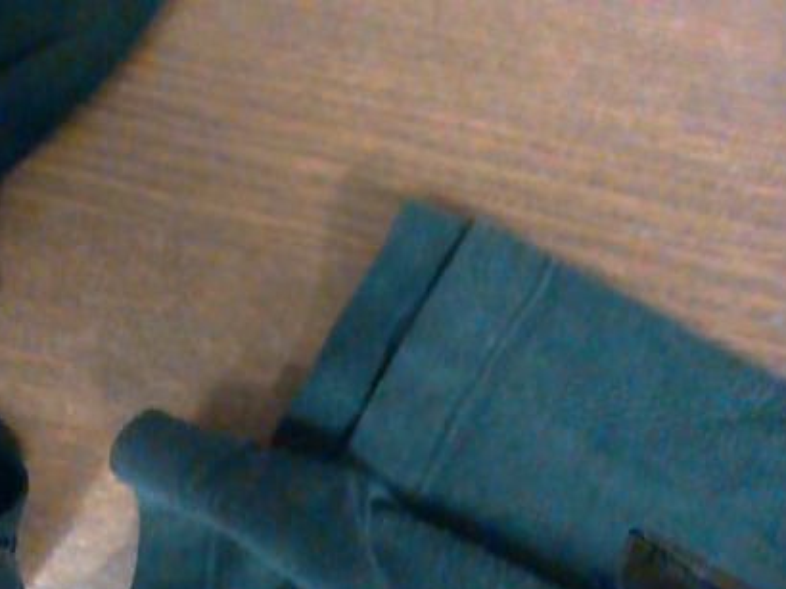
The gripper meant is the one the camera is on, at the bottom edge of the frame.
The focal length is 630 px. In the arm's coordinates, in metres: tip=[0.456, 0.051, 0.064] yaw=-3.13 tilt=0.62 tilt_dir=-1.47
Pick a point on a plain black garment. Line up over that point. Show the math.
Plain black garment: at (380, 553)
Going straight down, the gripper lands at: (332, 524)
Error right in the image ≈ 0.012 m
Error up in the image ≈ -0.007 m
Image right, in the arm's axes = (cos(yaw), sin(yaw)) = (cos(-3.13), sin(-3.13)) = (-1.000, -0.012)
Image up, in the arm's axes = (-sin(yaw), cos(yaw)) = (0.012, -1.000)
Move = error right · image right + error up · image up = 0.012 · (-1.000, -0.012) + (-0.007) · (0.012, -1.000) = (-0.012, 0.007) m
Goal = tip + move = (0.456, 0.051) + (-0.012, 0.007) = (0.444, 0.058) m
Length of the move = √((-0.012)² + 0.007²) = 0.014 m
Lined up already (within 0.02 m)? 0.014 < 0.02, so yes
